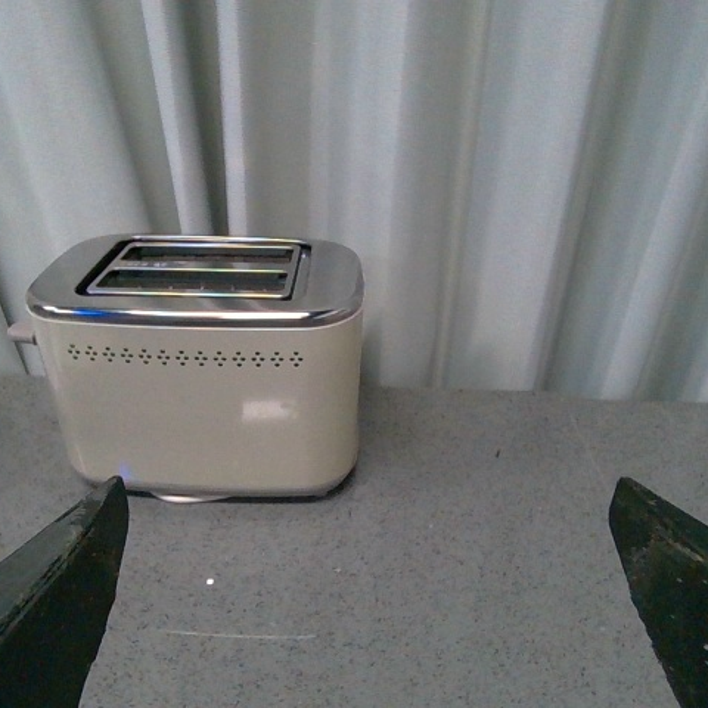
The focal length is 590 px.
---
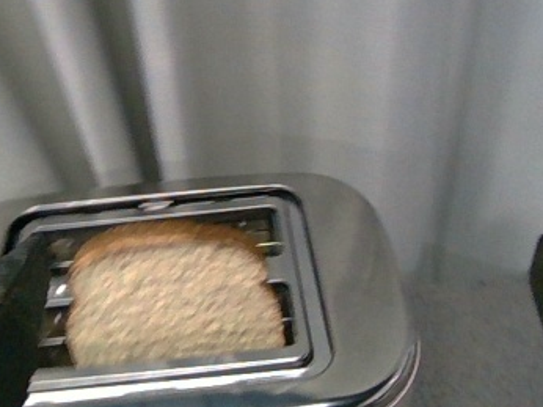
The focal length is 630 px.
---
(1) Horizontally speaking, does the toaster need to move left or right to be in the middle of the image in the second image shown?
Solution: left
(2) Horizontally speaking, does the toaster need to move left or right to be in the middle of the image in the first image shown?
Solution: right
